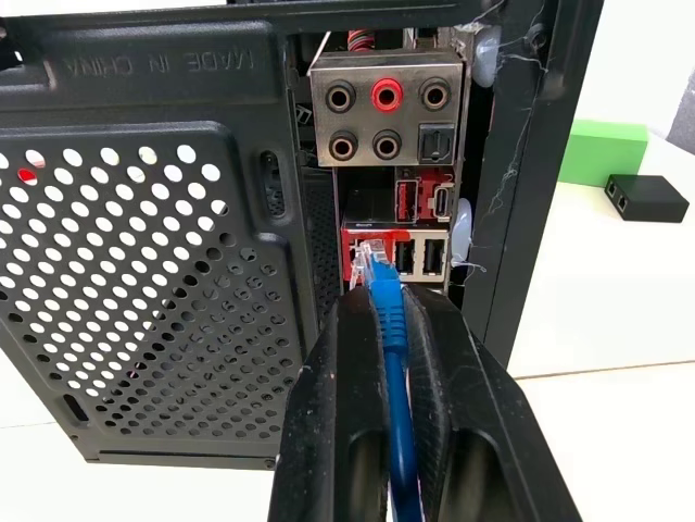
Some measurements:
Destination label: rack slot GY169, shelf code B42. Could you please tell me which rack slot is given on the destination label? The rack slot given is GY169.
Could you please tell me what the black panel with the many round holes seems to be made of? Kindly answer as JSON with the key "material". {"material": "plastic"}
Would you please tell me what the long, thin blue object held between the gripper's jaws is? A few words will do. A network cable
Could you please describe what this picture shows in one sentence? A black gripper holds a blue cable at a panel of ports on a black computer case, with a green block and a small black box on the white surface to the right.
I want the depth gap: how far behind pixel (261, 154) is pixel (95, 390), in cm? Around 6.1 centimetres.
